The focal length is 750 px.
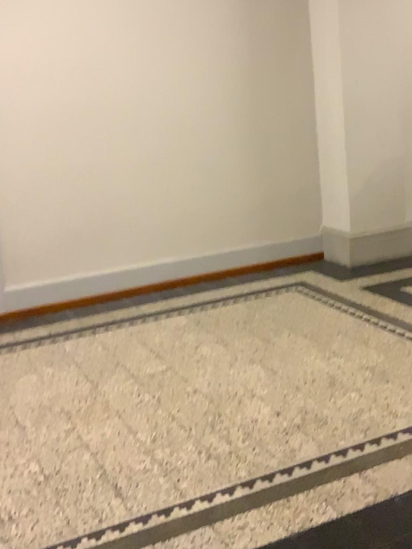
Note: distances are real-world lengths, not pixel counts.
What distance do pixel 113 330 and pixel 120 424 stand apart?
136 centimetres

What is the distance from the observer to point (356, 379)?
360cm

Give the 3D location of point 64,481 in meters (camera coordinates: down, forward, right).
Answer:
(0.77, 2.93, -0.52)

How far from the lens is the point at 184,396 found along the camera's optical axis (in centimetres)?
358

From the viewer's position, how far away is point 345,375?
12.0 ft

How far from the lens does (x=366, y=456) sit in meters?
2.89

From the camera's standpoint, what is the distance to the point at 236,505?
264 cm

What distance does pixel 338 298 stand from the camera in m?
4.86

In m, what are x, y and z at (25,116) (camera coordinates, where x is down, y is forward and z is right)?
(-1.05, 4.98, -1.20)

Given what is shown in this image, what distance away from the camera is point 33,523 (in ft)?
8.80

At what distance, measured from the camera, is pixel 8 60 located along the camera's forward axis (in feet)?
16.2

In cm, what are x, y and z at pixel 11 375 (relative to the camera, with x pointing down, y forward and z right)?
(52, 405, -101)

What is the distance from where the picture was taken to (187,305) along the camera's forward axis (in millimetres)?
5022
